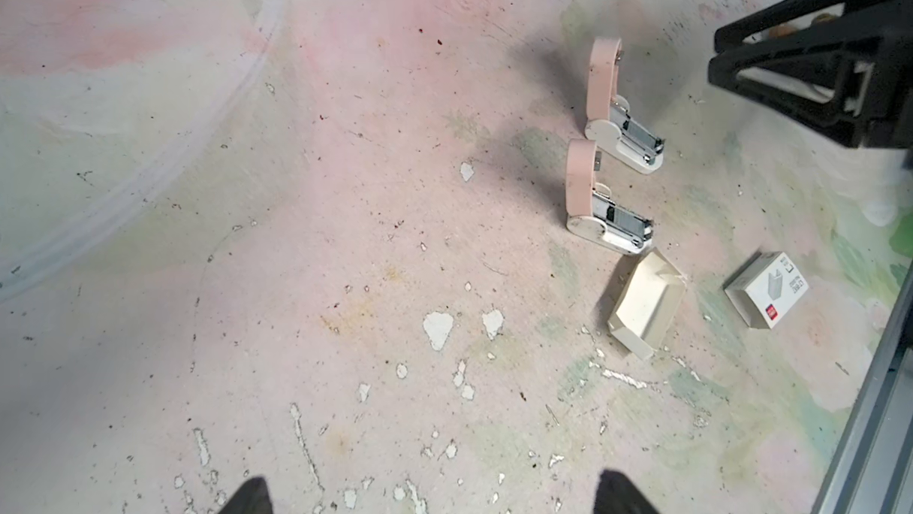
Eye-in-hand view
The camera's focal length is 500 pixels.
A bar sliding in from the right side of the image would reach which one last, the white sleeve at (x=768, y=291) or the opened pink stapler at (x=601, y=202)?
the opened pink stapler

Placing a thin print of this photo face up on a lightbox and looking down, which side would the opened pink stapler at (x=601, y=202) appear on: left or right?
right

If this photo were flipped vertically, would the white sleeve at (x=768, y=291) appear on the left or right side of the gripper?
right

